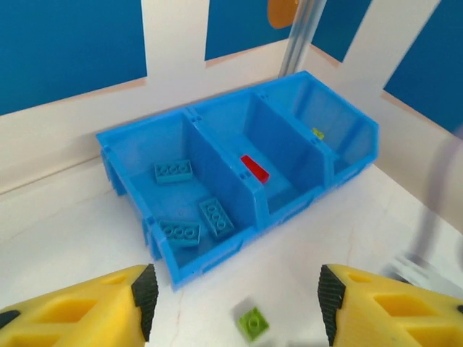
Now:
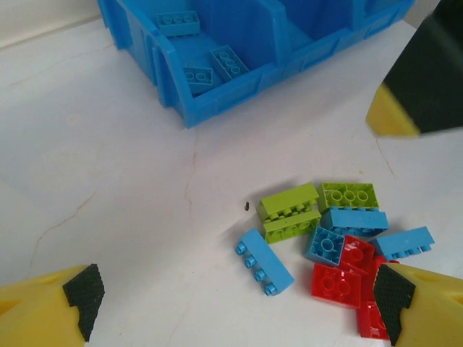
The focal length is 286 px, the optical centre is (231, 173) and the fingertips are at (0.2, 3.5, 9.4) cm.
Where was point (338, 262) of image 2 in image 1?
out of view
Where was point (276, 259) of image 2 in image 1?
out of view
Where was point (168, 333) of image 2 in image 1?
out of view
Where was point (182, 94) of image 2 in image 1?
[170, 269]
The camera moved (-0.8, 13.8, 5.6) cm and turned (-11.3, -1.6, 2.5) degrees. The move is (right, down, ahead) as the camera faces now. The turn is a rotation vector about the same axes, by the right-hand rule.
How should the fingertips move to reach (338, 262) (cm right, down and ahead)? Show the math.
Same point in image 1: out of view, so can't triangulate
Depth ≈ 28.6 cm
Right of the camera = (x - centre x) · depth / focal length = (338 - 231) · 28.6 / 286 = 10.7 cm
Down from the camera = (y - centre y) · depth / focal length = (262 - 173) · 28.6 / 286 = 8.9 cm
Offset = (right, down, depth) - fingertips = (10.7, 8.9, 28.6) - (0.2, 3.5, 9.4) = (10.5, 5.4, 19.2) cm
Would closing now pinch that exact spot? no
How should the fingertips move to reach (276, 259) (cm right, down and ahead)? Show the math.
Same point in image 1: out of view, so can't triangulate
Depth ≈ 27.4 cm
Right of the camera ≈ 4.3 cm
Down from the camera ≈ 8.4 cm
Offset = (right, down, depth) - fingertips = (4.3, 8.4, 27.4) - (0.2, 3.5, 9.4) = (4.1, 4.9, 18.0) cm
Would closing now pinch that exact spot? no
